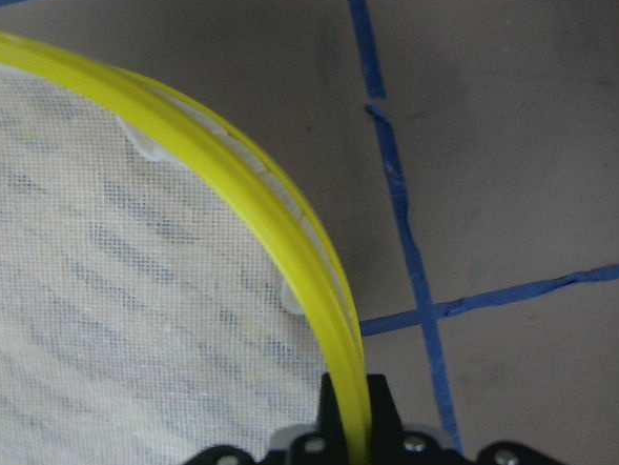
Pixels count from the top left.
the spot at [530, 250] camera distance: 0.297 m.
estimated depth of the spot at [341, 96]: 0.283 m.
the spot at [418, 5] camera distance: 0.276 m.
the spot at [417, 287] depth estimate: 0.300 m.
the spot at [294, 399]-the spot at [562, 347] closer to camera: The spot at [294, 399].
